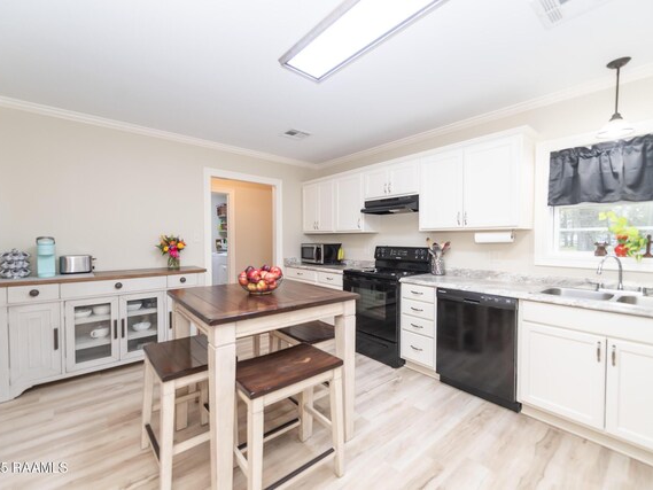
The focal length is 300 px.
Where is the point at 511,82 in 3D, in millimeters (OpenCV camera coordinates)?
(1446, -1273, 2293)

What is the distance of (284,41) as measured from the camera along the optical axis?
186 cm

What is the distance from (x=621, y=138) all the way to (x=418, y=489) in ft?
9.09

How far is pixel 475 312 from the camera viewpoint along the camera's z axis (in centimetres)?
235

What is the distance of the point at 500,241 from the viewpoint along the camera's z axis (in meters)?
2.65

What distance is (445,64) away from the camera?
2.08 metres

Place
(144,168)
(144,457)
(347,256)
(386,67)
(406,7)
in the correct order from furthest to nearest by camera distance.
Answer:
1. (347,256)
2. (144,168)
3. (386,67)
4. (144,457)
5. (406,7)

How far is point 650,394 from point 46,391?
4.27 meters

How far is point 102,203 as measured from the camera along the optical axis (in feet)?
10.4

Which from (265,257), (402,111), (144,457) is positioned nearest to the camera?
(144,457)

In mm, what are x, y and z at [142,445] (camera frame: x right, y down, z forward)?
(-1116, 1225, 1844)

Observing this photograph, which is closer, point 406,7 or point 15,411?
point 406,7

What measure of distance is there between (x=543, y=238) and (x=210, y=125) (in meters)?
3.46

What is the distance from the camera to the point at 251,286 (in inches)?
72.4

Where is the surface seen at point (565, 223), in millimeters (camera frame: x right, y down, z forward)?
(2080, -190, 2545)

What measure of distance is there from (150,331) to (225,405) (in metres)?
2.15

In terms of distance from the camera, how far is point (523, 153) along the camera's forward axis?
8.04 feet

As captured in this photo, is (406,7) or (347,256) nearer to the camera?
(406,7)

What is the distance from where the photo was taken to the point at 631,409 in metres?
1.70

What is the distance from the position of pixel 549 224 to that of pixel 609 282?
0.61m

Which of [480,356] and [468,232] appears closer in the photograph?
[480,356]

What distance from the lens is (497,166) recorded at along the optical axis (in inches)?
101

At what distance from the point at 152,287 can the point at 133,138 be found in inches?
65.6
